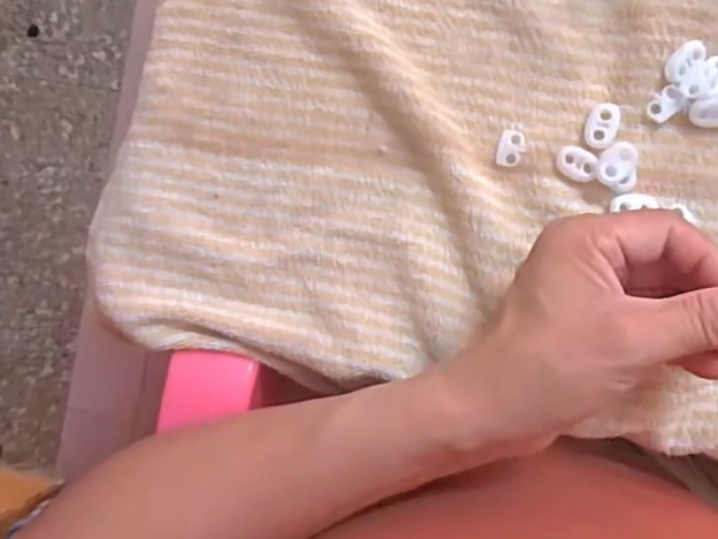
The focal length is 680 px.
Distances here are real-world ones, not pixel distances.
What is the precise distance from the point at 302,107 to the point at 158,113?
0.079m

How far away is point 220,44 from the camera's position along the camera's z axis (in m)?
0.365

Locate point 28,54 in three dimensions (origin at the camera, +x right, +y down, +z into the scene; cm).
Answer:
(-45.6, -29.6, 92.0)

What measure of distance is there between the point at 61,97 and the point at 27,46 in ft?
0.320

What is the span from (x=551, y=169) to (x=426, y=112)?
0.228ft

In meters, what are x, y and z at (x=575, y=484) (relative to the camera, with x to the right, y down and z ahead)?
(0.097, 0.096, 0.307)

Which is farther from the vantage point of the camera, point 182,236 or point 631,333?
point 182,236

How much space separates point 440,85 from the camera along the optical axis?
0.352 meters

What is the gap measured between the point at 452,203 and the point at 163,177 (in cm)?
15.5

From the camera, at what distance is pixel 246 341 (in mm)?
351

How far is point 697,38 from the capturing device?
33.9 centimetres

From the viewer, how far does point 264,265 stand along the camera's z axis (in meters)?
0.357

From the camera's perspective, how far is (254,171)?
36.1cm

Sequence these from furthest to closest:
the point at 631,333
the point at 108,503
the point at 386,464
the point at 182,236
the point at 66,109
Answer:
the point at 66,109 → the point at 182,236 → the point at 108,503 → the point at 386,464 → the point at 631,333

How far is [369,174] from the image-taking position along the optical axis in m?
0.354

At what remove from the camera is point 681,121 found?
340 millimetres

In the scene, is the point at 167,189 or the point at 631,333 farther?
the point at 167,189

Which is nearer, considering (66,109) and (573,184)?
(573,184)

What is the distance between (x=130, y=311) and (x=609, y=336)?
0.239 meters

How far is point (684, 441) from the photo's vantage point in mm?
338

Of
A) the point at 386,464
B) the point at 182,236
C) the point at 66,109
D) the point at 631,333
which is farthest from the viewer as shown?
the point at 66,109

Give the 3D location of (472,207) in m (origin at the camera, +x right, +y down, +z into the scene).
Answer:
(0.056, -0.031, 0.339)

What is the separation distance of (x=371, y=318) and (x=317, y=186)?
7.5 centimetres
